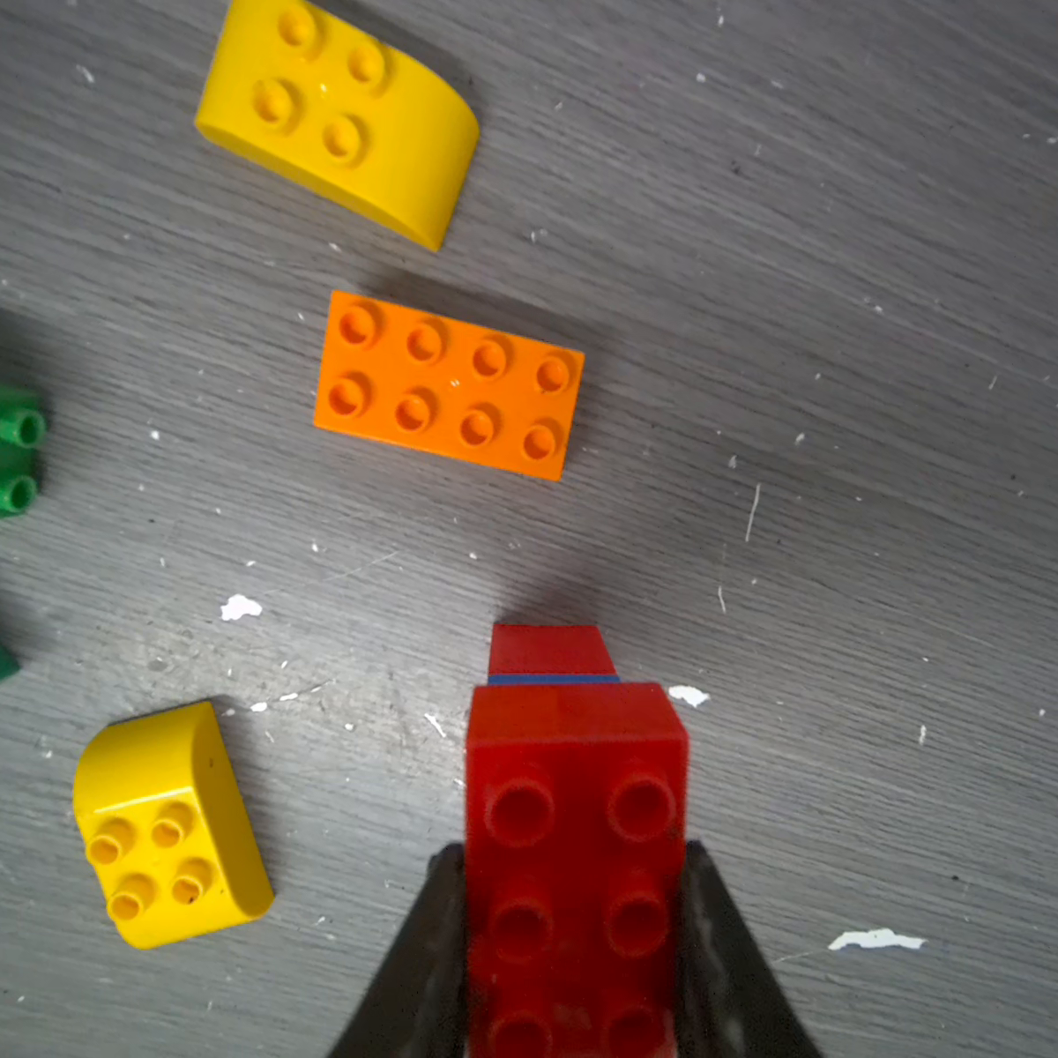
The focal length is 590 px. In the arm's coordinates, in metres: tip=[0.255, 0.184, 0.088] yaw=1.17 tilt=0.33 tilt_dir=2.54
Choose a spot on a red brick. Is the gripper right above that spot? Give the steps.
Red brick: pixel (573, 760)
Going straight down, the gripper lands at: (581, 872)
Error right in the picture ≈ -0.002 m
Error up in the picture ≈ 0.023 m
Picture right, in the arm's axes = (cos(yaw), sin(yaw)) = (cos(1.17), sin(1.17)) = (0.390, 0.921)
Picture up, in the arm's axes = (-sin(yaw), cos(yaw)) = (-0.921, 0.390)
Move = error right · picture right + error up · picture up = -0.002 · (0.390, 0.921) + 0.023 · (-0.921, 0.390) = (-0.022, 0.007) m
Goal = tip + move = (0.255, 0.184) + (-0.022, 0.007) = (0.233, 0.191) m
Length of the move = √((-0.022)² + 0.007²) = 0.023 m
Lined up (within 0.02 m)? 0.023 ≥ 0.02, so no
